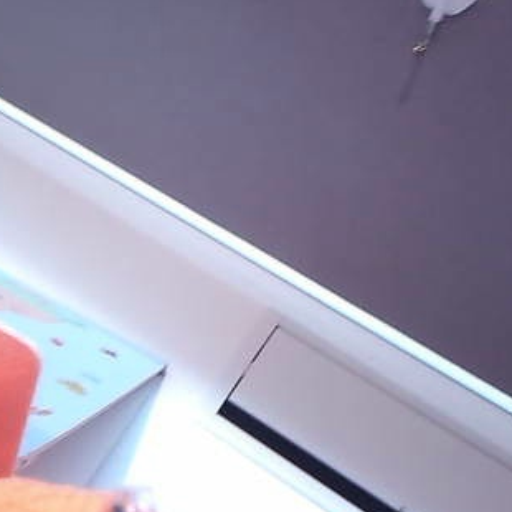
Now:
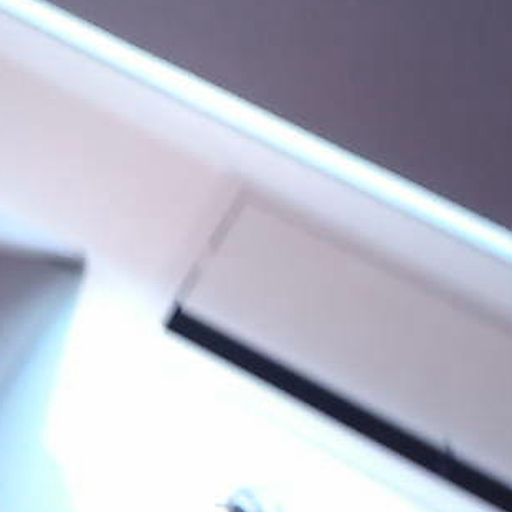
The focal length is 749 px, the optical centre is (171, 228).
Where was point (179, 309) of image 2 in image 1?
[226, 400]
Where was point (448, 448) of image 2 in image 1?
[401, 510]
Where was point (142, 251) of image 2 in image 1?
[204, 360]
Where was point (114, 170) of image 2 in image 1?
[189, 303]
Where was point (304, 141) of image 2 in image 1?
[323, 289]
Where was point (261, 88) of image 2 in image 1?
[292, 252]
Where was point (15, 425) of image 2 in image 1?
[120, 465]
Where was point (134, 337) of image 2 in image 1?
[197, 424]
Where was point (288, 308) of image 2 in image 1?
[300, 406]
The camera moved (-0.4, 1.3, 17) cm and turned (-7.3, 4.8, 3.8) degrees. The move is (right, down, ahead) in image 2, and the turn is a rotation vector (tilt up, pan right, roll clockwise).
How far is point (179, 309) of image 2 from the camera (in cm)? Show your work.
Match in image 1: (226, 400)
Lens distortion: small
With the camera's turn undone = (226, 400) rotated by (7.3, -4.8, -3.8) degrees = (171, 300)
Parallax in y = 300 − 309 = -9 px, too small to triangulate
Depth ≈ 30.5 cm
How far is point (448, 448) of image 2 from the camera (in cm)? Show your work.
Match in image 1: (401, 510)
Lens distortion: small
With the camera's turn undone = (401, 510) rotated by (7.3, -4.8, -3.8) degrees = (341, 388)
Parallax in x = 341 − 448 = -107 px
Pixels from centre = 341 − 171 = 170 px
Depth = (focal length × move right − pixels from centre × move ahead) / parallax = (749 × (-0.4) − 170 × 17) / (-107) = (-299.6 − 2890) / (-107) = -3189.6 / (-107) = 29.8 cm
